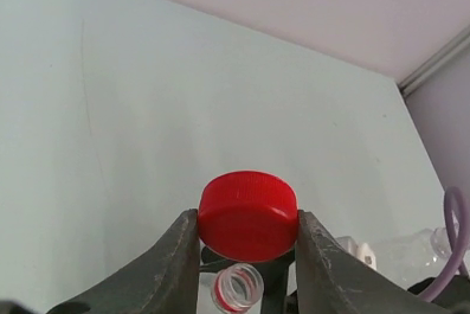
A shout from the camera bounces off each object. Which of the bottle at pixel x=229, y=292 or the small round red plastic cap at pixel x=246, y=207 sends its echo back quicker? The small round red plastic cap
If the camera moved only as far as the bottle at pixel x=229, y=292 is away, would it still fall short of the small round red plastic cap at pixel x=246, y=207? No
